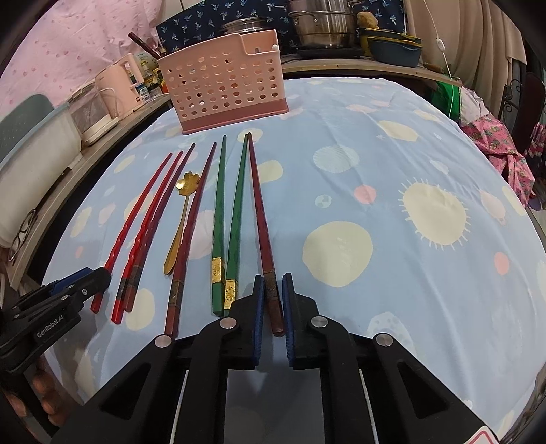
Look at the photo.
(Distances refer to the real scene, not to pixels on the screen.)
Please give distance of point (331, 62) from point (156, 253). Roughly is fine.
78 centimetres.
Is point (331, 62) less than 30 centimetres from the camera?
No.
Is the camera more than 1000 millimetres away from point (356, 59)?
No.
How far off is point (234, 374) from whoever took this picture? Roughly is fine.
10 centimetres.
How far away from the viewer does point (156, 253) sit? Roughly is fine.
16 centimetres.
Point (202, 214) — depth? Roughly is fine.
18 centimetres.
